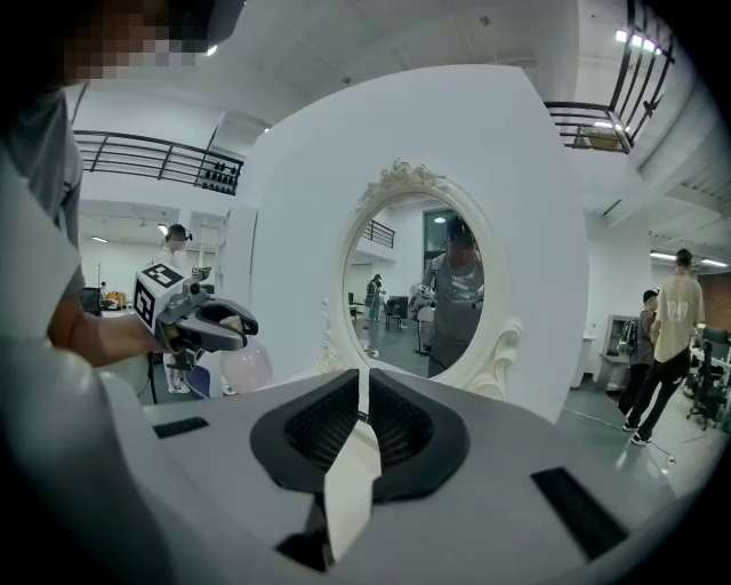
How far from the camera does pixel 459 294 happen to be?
1.277 ft

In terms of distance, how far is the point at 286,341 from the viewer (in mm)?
889

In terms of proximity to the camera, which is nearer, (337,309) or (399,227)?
(399,227)

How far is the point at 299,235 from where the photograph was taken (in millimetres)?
813

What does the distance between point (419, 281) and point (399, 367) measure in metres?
0.27

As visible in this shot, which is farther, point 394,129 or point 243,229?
point 243,229

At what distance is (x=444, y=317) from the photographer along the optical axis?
0.42 metres

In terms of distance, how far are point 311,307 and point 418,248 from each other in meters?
0.50

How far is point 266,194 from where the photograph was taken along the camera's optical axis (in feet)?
4.13

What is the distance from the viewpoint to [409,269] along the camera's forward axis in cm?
49.8

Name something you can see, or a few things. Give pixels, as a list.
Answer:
- ornate white oval mirror (427,287)
- pink container (247,368)

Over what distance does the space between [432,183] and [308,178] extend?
2.296 ft

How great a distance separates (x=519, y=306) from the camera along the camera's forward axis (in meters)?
0.29

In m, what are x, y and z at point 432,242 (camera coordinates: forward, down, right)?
(0.441, -0.123, 0.175)

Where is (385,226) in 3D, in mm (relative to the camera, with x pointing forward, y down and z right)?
(535, -198, 58)

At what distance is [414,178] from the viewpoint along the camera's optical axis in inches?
15.93

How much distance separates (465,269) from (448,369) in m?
0.25
